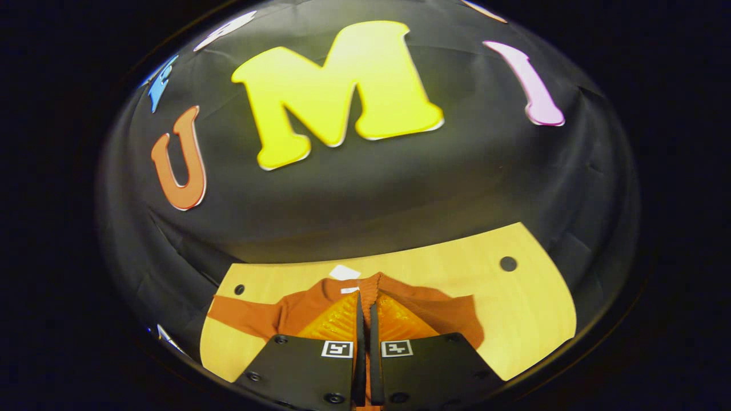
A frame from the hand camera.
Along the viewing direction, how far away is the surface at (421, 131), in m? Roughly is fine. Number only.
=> 0.30
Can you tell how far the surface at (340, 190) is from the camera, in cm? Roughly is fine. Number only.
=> 37
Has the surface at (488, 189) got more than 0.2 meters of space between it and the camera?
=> Yes
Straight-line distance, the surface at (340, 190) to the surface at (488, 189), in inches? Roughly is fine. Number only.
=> 14
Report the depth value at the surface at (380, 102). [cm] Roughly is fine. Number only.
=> 27
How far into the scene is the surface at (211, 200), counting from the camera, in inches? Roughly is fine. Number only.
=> 14
